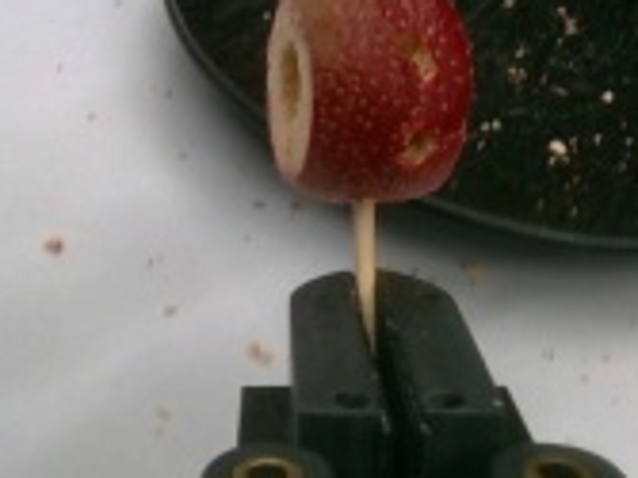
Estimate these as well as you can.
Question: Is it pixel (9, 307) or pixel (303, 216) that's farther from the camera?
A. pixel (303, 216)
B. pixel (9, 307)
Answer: A

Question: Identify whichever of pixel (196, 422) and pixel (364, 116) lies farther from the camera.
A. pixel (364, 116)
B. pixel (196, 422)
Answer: B

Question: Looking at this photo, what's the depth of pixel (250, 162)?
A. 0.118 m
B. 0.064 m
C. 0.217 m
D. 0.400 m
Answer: C

